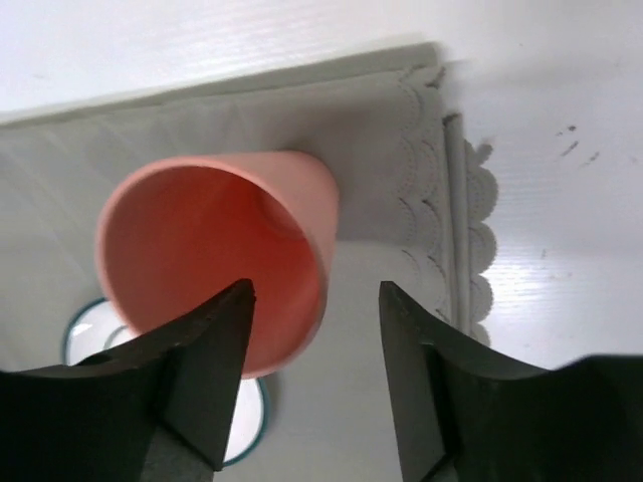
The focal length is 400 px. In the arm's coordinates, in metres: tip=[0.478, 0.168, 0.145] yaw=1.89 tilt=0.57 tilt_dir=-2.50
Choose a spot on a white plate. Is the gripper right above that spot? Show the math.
White plate: at (85, 326)
Spot straight below the gripper: (357, 213)
Offset right in the image ≈ -0.218 m
Offset up in the image ≈ -0.104 m
Image right, in the arm's axes = (cos(yaw), sin(yaw)) = (cos(1.89), sin(1.89)) = (-0.314, 0.949)
Image up, in the arm's axes = (-sin(yaw), cos(yaw)) = (-0.949, -0.314)
Move = offset right × image right + offset up × image up = -0.218 × (-0.314, 0.949) + (-0.104) × (-0.949, -0.314) = (0.167, -0.174) m
Goal = tip + move = (0.478, 0.168) + (0.167, -0.174) = (0.645, -0.006) m
Length of the move = √(0.167² + (-0.174)²) = 0.241 m
Lined up (within 0.02 m)? 0.241 ≥ 0.02, so no
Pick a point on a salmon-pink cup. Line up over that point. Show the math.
Salmon-pink cup: at (215, 261)
Spot straight below the gripper: (357, 213)
Offset right in the image ≈ -0.064 m
Offset up in the image ≈ -0.011 m
Image right, in the arm's axes = (cos(yaw), sin(yaw)) = (cos(1.89), sin(1.89)) = (-0.314, 0.949)
Image up, in the arm's axes = (-sin(yaw), cos(yaw)) = (-0.949, -0.314)
Move = offset right × image right + offset up × image up = -0.064 × (-0.314, 0.949) + (-0.011) × (-0.949, -0.314) = (0.031, -0.057) m
Goal = tip + move = (0.478, 0.168) + (0.031, -0.057) = (0.509, 0.111) m
Length of the move = √(0.031² + (-0.057)²) = 0.065 m
Lined up already (within 0.02 m)? 0.065 ≥ 0.02, so no
